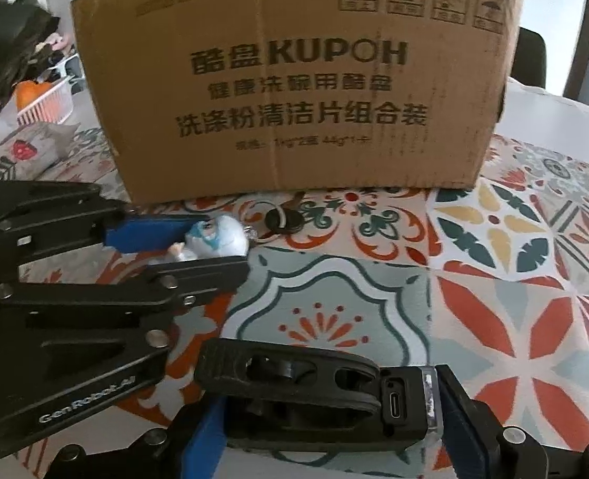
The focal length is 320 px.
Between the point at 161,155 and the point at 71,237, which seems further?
the point at 161,155

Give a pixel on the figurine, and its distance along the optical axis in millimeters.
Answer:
(212, 237), 148 millimeters

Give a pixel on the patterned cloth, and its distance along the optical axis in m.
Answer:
[539,293], 0.134 m

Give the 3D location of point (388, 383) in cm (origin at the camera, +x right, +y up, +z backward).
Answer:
(3.0, -4.6, -9.4)

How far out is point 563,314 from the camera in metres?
0.123

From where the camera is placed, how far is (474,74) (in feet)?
0.442

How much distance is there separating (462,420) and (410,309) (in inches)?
2.64

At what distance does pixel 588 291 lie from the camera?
130 mm

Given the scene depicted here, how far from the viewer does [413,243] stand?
0.166 meters

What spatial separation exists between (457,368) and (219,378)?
0.096 m

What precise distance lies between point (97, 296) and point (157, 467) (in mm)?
54

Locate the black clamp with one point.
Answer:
[312,398]

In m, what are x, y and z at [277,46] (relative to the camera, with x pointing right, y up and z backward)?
(-0.010, 0.092, -0.134)

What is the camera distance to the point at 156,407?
11.5cm

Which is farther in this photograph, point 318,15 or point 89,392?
point 318,15

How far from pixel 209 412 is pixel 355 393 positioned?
0.044 meters

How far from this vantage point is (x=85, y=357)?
0.241 feet

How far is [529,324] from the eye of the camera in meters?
0.123

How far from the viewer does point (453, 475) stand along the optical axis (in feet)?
0.274
